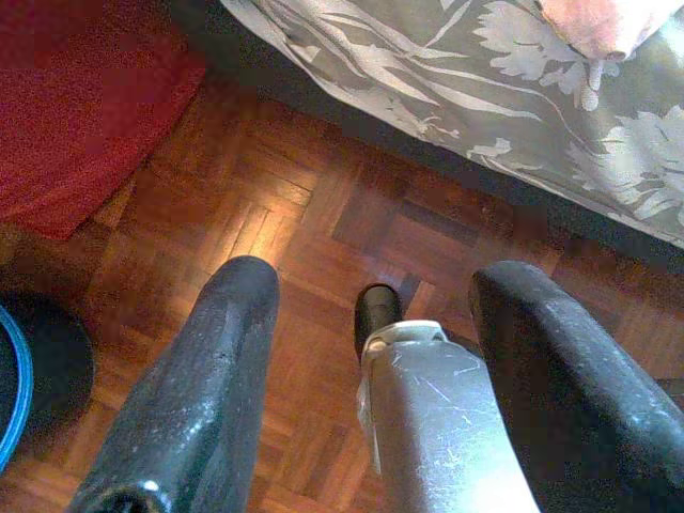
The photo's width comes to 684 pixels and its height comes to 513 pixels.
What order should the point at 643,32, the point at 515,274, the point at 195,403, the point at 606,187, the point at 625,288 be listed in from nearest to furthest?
the point at 195,403, the point at 515,274, the point at 643,32, the point at 606,187, the point at 625,288

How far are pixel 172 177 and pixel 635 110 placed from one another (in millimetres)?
597

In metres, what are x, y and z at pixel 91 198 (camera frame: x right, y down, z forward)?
(-0.339, -0.080, 0.579)

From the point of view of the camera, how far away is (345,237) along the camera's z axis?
2.161 feet

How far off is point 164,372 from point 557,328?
2.38 inches

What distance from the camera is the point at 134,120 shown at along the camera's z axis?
0.534 meters

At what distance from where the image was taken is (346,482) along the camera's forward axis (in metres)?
0.668

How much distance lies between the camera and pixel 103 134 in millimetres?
518

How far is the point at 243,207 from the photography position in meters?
0.662

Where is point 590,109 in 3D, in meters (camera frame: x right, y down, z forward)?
(0.163, -0.098, 0.282)

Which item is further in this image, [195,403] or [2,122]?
[2,122]

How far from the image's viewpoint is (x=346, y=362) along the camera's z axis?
0.664 m

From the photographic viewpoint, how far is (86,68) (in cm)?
43.5

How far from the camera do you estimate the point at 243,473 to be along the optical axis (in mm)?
70

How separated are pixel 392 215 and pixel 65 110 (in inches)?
16.91

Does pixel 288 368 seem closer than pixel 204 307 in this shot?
No

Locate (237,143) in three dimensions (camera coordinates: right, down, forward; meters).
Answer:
(-0.161, -0.174, 0.658)

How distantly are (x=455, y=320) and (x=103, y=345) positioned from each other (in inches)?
21.59

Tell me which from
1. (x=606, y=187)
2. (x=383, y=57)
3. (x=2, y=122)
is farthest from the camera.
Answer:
(x=2, y=122)

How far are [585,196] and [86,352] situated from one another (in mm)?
723

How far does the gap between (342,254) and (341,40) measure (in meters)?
0.372

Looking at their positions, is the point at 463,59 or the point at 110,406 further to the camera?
the point at 110,406

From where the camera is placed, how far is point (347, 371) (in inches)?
26.14
